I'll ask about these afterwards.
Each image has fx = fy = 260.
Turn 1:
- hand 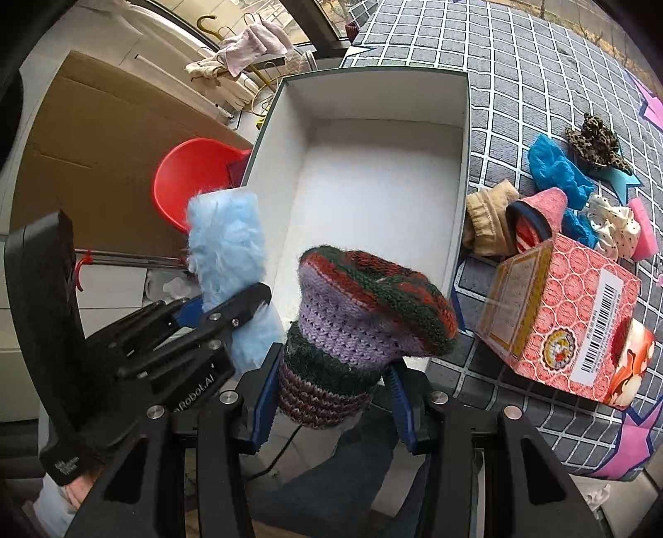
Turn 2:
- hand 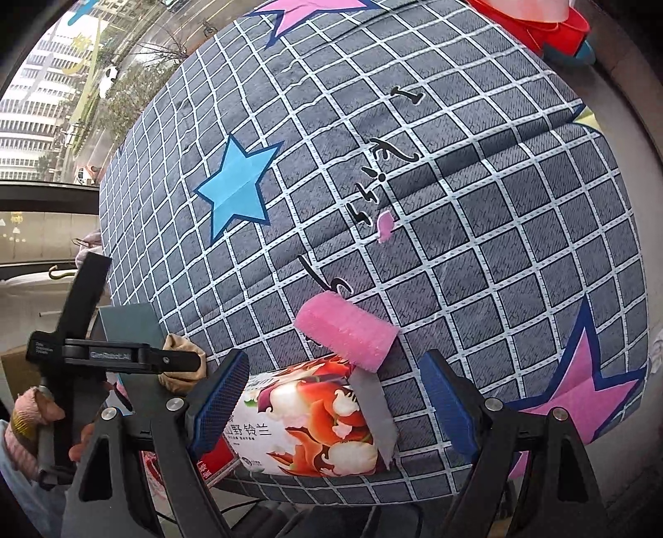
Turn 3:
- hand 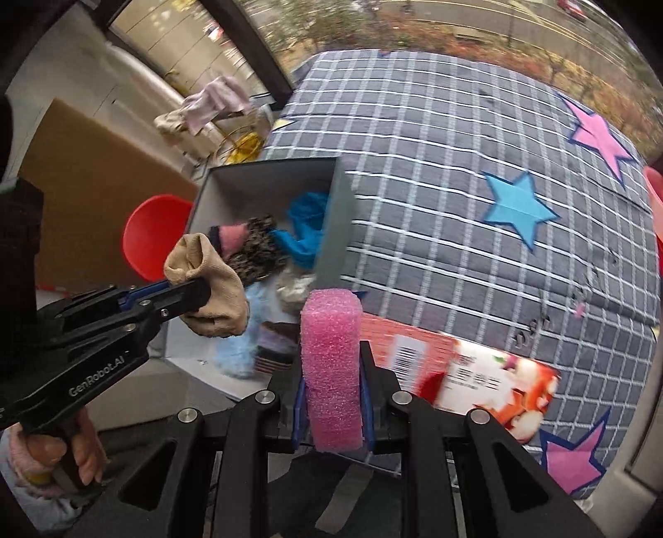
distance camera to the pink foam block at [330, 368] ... 9.3 cm
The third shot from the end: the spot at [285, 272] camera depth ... 31.9 cm
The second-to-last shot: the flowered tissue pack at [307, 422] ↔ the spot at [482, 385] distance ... 14.6 cm
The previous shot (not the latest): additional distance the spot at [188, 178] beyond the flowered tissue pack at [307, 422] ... 12.0 cm
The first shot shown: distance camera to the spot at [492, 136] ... 22.7 cm
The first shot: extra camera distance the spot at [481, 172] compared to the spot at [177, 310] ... 8.5 cm
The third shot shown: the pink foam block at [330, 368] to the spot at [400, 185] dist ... 31.1 cm
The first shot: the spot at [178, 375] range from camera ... 8.9 cm
